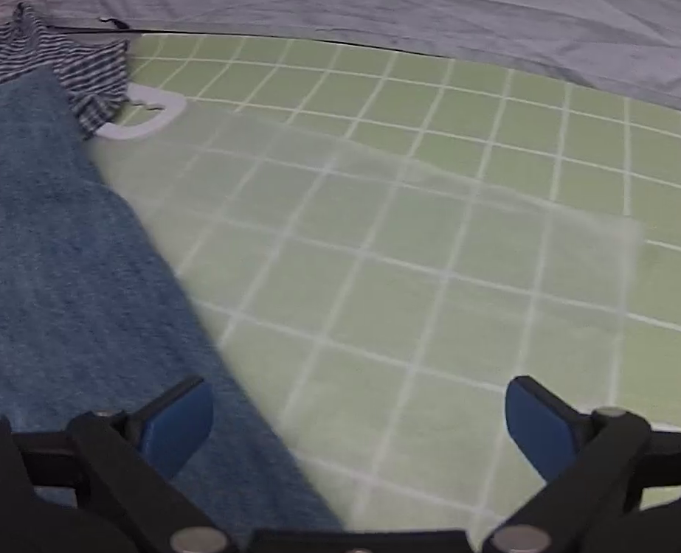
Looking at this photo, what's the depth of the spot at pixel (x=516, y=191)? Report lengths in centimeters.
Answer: The camera is 26.3 cm from the spot at pixel (x=516, y=191).
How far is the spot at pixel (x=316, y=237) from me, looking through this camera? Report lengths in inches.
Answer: About 10.1 in from the camera.
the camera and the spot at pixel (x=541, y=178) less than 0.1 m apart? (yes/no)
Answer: No.
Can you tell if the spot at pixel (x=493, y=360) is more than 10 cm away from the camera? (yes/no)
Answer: Yes.
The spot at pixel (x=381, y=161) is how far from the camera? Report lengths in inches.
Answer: About 11.3 in.
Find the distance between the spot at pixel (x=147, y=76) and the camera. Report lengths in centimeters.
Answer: I'd say 37.5 cm.
